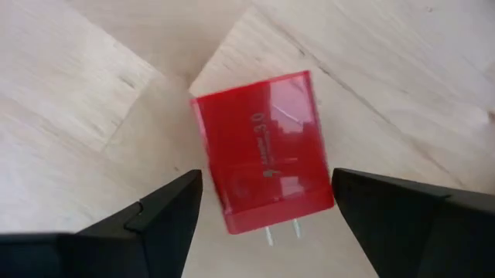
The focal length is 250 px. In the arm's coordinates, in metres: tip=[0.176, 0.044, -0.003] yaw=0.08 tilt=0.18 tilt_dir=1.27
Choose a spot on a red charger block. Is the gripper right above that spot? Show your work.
Red charger block: at (258, 120)
Where the gripper would land: (270, 181)
Offset right in the picture ≈ -0.007 m
Offset up in the picture ≈ 0.028 m
Picture right, in the arm's axes = (cos(yaw), sin(yaw)) = (cos(0.08), sin(0.08)) = (0.997, 0.080)
Picture up, in the arm's axes = (-sin(yaw), cos(yaw)) = (-0.080, 0.997)
Move = offset right × picture right + offset up × picture up = -0.007 × (0.997, 0.080) + 0.028 × (-0.080, 0.997) = (-0.009, 0.027) m
Target = tip + move = (0.176, 0.044) + (-0.009, 0.027) = (0.167, 0.071) m
Distance to move = √((-0.009)² + 0.027²) = 0.028 m
Lined up (within 0.02 m)? 0.028 ≥ 0.02, so no
